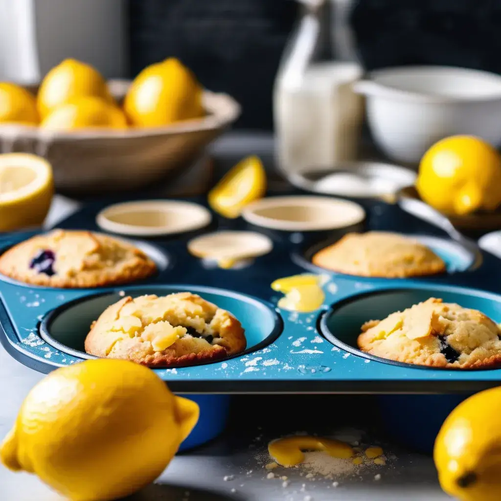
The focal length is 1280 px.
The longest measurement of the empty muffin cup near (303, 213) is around 6 centimeters.
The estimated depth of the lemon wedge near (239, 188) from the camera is 68 centimeters.
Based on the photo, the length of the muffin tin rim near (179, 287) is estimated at 10 centimeters.
